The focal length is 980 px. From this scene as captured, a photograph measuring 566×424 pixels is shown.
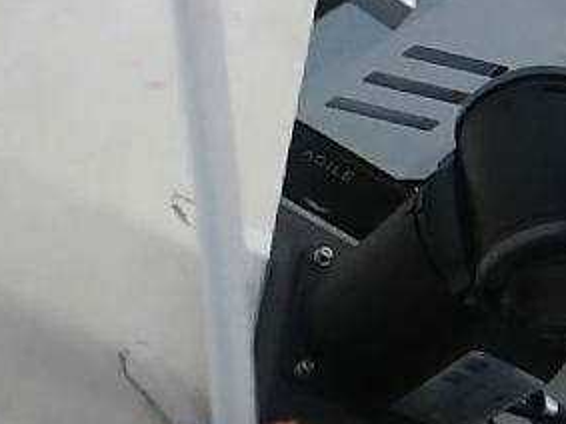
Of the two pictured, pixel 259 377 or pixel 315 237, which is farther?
pixel 315 237

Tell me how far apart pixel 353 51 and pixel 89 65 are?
67.1 centimetres

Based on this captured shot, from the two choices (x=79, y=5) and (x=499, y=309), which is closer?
(x=499, y=309)

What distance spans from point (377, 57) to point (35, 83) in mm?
720

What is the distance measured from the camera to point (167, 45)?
503 millimetres

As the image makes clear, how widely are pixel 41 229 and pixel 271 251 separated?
0.361ft

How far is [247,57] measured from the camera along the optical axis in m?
0.53

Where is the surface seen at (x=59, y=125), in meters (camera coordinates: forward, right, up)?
(0.429, -0.099, 0.038)

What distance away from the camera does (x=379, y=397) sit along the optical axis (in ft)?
1.28

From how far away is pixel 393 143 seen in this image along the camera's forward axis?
1.21m

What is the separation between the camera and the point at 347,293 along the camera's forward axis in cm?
38.7

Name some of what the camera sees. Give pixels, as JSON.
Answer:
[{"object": "stick", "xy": [199, 99]}]

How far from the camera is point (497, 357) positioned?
0.36 metres

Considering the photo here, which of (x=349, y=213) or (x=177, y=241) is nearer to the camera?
(x=177, y=241)

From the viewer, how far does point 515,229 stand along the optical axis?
0.32 m

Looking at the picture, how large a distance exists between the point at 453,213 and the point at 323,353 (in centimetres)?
8.4

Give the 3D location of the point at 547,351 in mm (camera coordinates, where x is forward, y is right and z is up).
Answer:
(363, 95, -50)

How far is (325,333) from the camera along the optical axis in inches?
15.45
